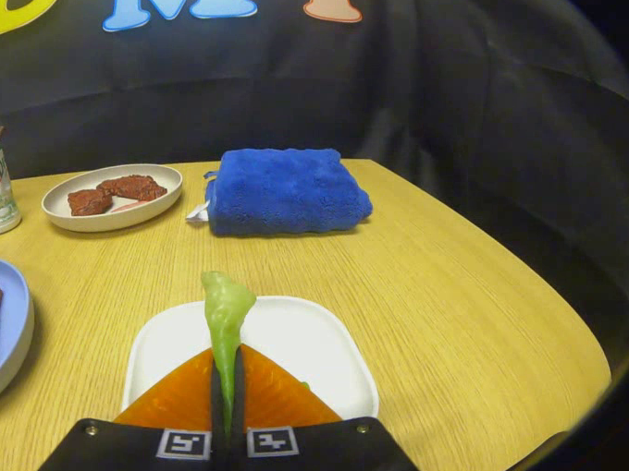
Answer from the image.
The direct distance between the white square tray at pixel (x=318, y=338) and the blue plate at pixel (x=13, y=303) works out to 25.5cm.
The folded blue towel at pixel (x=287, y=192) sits 33.4cm from the camera.
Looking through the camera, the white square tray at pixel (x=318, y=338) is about 20.5cm away.
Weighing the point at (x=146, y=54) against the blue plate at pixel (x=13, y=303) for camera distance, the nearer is the blue plate at pixel (x=13, y=303).
